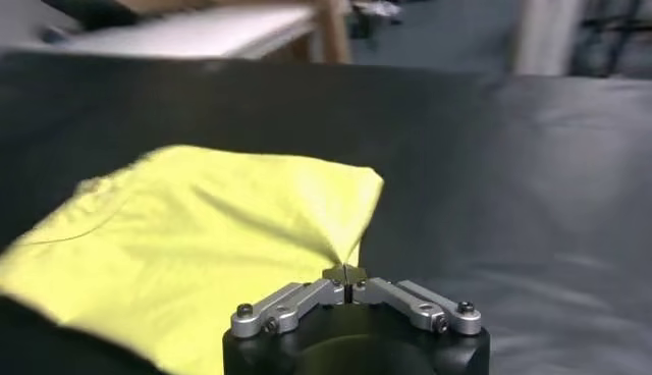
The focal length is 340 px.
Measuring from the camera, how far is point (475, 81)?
45.9 centimetres

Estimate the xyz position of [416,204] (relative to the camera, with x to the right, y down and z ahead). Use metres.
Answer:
(0.078, 0.010, 0.296)

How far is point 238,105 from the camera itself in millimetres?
603

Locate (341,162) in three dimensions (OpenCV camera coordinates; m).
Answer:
(0.016, -0.034, 0.376)

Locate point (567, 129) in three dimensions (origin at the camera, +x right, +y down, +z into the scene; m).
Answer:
(0.237, -0.062, 0.328)

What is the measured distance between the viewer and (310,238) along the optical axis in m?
0.28

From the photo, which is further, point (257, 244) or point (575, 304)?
point (257, 244)

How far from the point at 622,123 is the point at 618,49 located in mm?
1972

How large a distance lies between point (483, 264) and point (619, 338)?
0.08 meters

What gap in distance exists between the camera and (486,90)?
0.43 m

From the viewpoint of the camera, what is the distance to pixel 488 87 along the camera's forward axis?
435mm

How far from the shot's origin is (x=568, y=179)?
0.28 metres

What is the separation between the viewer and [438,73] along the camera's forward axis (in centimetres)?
50.4

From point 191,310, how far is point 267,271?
0.06 m

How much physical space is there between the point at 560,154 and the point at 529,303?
16.9 centimetres

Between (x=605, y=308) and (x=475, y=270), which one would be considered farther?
(x=475, y=270)

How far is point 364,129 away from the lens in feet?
1.39

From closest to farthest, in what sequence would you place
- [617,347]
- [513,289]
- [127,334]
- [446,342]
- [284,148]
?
[446,342], [617,347], [513,289], [127,334], [284,148]

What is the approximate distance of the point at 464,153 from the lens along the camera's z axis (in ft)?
1.11

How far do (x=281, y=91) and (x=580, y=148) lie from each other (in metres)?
0.46

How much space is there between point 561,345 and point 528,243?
77 millimetres

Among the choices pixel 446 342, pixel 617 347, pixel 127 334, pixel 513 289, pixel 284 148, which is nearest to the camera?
pixel 446 342

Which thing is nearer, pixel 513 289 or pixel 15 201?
pixel 513 289
